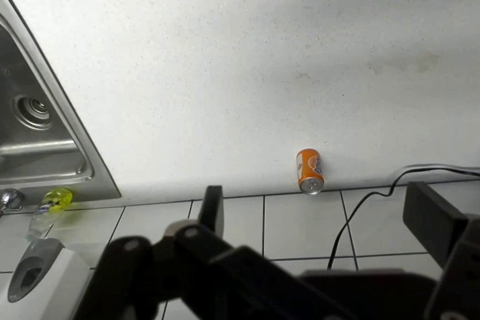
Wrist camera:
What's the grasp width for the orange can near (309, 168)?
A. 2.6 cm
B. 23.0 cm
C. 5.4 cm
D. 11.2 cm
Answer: C. 5.4 cm
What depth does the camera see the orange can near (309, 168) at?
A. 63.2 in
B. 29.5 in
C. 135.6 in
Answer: B. 29.5 in
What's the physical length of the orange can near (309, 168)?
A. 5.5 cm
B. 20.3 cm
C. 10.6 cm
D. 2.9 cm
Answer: C. 10.6 cm
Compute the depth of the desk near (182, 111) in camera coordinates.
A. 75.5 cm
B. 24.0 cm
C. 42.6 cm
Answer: A. 75.5 cm
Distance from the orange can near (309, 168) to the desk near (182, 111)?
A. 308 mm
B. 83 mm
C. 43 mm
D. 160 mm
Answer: A. 308 mm
